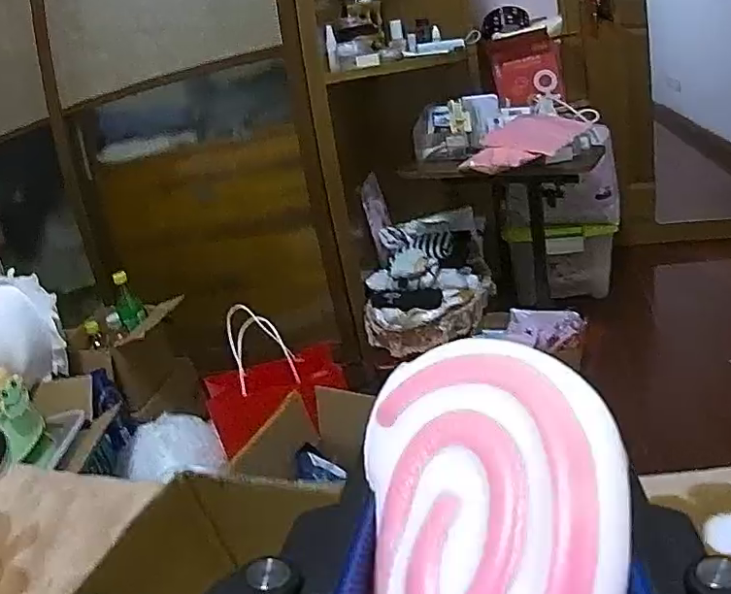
**Pick the farther one: point (26, 380) or point (138, 189).**
Point (138, 189), it's more distant.

**Please tell me the depth of point (225, 431) as seen from the camera.**
It's about 0.94 meters away.

**Which has more distance from the camera: point (117, 11) or point (679, 457)?**
That would be point (117, 11).

**Based on this photo, what's the distance between point (679, 457) and point (26, 380)?**
About 1.24 meters apart.

**How much distance lies between point (80, 332) and point (225, 431), point to point?**
~0.52 meters

**Can you measure point (117, 11) to point (24, 70)?**
Best guess: 0.36 meters.

**Point (24, 70) is how far from the camera?**
Looks like 1.33 meters.

**How far away from the viewer does point (80, 332) sit?**
It's about 1.23 meters away.

